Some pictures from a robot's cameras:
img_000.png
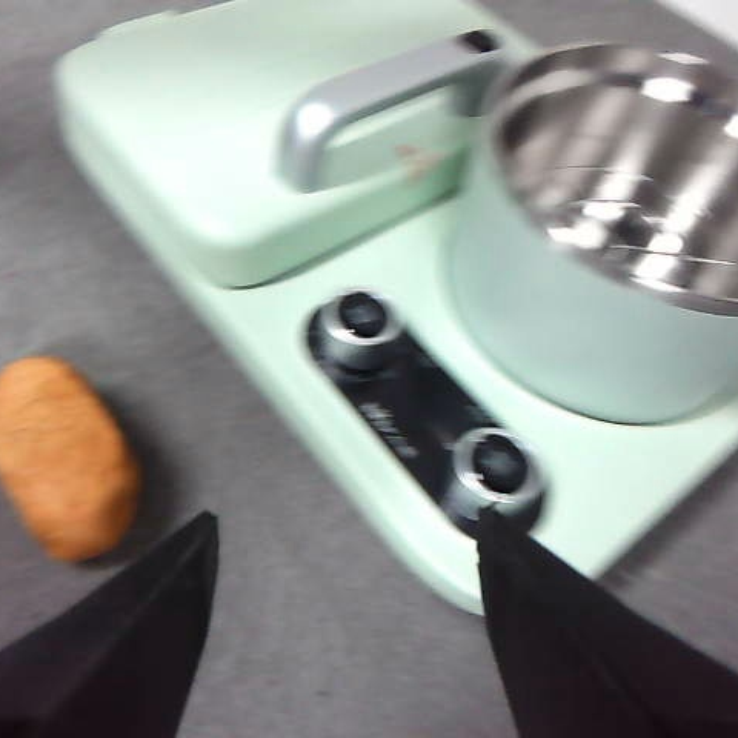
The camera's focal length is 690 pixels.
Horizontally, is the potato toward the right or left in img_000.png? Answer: left
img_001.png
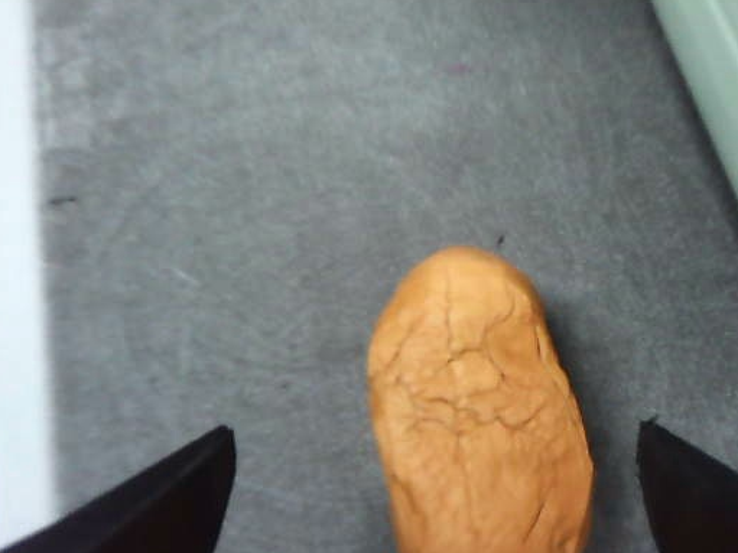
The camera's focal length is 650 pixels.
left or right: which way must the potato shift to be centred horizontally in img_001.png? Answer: left
